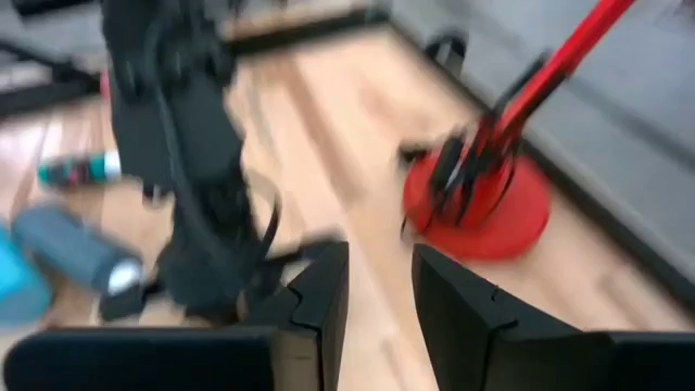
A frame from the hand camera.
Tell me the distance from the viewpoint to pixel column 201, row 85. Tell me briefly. Approximately 0.20 metres.
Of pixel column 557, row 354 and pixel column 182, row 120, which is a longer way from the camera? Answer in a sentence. Pixel column 182, row 120 lies farther out.
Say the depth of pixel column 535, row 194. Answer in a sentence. That's 0.35 metres.
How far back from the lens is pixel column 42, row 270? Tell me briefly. Somewhere near 0.36 metres.
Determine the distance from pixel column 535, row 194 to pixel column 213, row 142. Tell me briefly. Best guess: 0.31 metres.
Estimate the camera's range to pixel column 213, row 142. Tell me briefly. About 0.20 metres.
